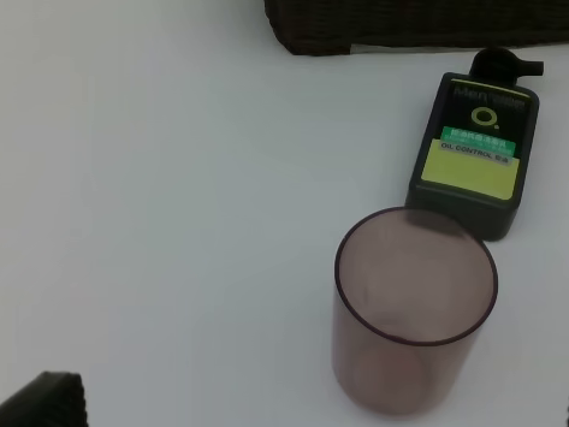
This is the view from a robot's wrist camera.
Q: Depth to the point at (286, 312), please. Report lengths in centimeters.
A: about 41.3 centimeters
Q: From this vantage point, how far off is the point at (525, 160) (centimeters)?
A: about 42.8 centimeters
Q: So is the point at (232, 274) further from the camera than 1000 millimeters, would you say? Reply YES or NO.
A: NO
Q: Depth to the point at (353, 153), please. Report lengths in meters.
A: about 0.482 meters
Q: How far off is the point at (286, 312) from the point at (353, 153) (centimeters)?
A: about 12.6 centimeters
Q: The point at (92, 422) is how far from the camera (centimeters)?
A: about 37.7 centimeters
